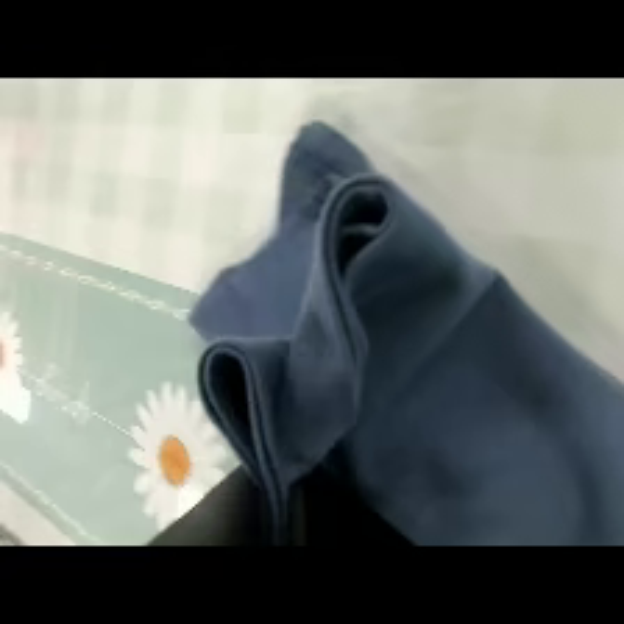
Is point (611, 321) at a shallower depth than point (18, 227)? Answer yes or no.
yes
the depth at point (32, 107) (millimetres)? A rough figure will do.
630
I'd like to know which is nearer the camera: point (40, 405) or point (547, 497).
point (547, 497)
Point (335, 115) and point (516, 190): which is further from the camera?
point (335, 115)
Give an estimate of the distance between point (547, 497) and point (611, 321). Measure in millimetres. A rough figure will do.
86
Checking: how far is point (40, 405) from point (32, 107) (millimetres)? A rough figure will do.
295
